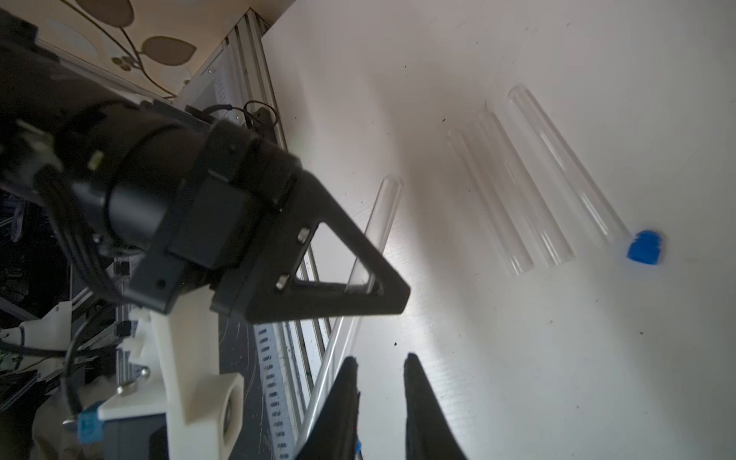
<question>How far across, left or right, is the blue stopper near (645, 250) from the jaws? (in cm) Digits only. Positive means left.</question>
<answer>-19.1</answer>
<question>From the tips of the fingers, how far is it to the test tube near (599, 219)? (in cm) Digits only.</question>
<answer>21.4</answer>
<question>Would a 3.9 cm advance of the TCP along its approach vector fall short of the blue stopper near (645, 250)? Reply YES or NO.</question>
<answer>YES</answer>
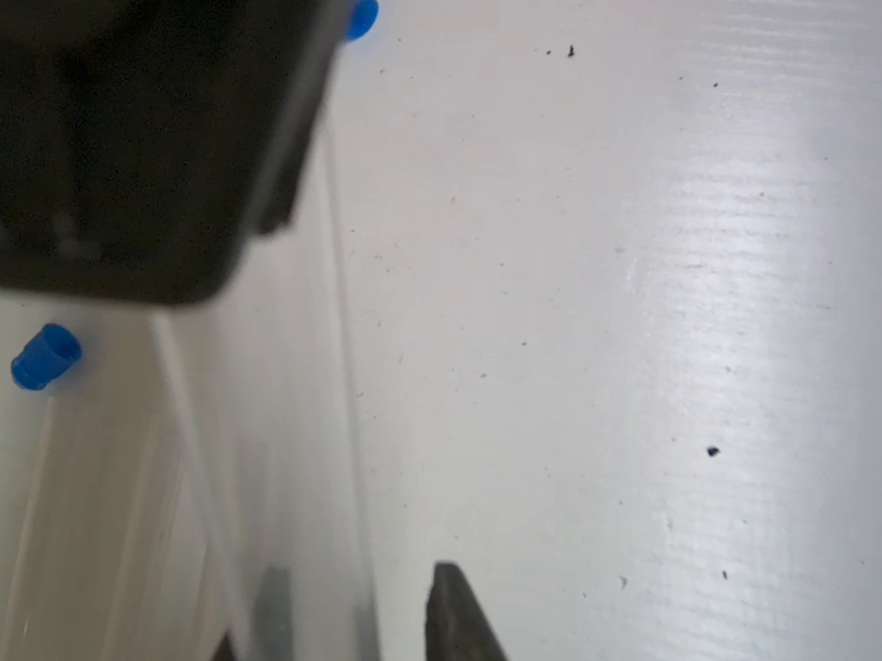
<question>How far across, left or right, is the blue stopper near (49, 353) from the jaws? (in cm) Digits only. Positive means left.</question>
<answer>10.8</answer>
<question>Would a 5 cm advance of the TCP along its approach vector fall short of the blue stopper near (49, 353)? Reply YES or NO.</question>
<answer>YES</answer>
